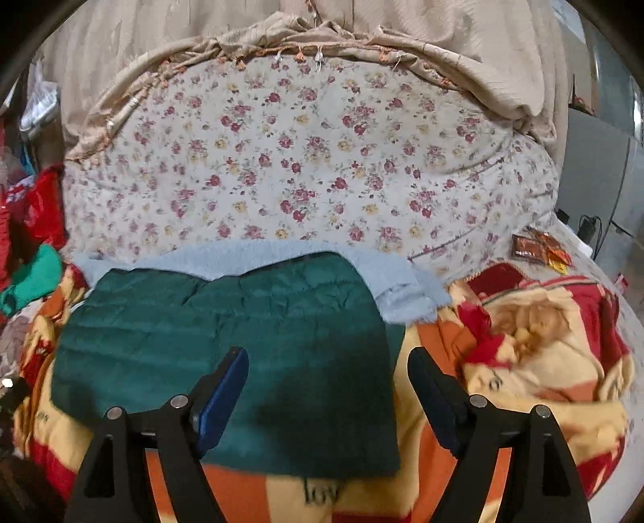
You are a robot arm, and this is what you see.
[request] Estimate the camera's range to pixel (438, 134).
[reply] Roughly 17.1 in.
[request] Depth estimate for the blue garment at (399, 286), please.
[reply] 15.8 in.
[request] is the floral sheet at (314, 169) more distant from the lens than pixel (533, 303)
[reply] Yes
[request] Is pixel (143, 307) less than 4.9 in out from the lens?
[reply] No
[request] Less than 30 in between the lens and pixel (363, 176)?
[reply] Yes
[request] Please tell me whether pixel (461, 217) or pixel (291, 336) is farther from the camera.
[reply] It's pixel (461, 217).
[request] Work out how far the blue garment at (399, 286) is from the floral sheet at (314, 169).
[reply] Looks like 10.9 in.
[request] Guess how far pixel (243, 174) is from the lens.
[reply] I'd say 17.8 in.
